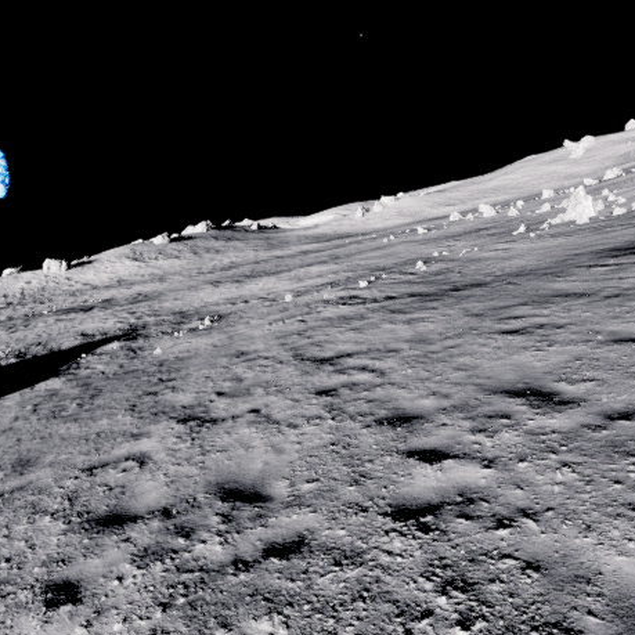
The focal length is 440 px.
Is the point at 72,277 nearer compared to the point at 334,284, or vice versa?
the point at 334,284

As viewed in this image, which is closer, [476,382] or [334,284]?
[476,382]

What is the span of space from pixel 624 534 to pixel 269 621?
2.93 metres

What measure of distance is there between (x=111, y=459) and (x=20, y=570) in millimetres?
2636

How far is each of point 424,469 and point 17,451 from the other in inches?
358

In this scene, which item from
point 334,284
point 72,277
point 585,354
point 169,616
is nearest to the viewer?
point 169,616

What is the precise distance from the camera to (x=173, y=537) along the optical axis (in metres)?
5.13

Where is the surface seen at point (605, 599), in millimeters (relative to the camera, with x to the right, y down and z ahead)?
(1990, 1945, 2974)

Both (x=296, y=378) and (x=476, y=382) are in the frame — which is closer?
(x=476, y=382)

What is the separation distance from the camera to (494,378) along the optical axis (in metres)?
6.99

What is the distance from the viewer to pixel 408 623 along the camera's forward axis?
10.6 ft

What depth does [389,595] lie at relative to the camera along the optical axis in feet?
11.5

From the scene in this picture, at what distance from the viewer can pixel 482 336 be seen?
30.1 feet

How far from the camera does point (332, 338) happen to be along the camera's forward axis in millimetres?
12413

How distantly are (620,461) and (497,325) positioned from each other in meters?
5.62

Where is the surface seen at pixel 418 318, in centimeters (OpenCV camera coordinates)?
(282, 3, 1209)

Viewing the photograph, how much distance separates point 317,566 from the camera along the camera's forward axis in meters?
4.05

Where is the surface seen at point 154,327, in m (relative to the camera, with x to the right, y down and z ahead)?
(-8.99, 0.51, 25.30)

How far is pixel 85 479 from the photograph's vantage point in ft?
24.3

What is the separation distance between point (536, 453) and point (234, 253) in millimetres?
73422

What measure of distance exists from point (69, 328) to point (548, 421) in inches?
1278

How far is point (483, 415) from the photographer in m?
5.91

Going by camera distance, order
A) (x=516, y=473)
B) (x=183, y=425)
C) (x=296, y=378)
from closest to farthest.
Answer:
(x=516, y=473)
(x=183, y=425)
(x=296, y=378)
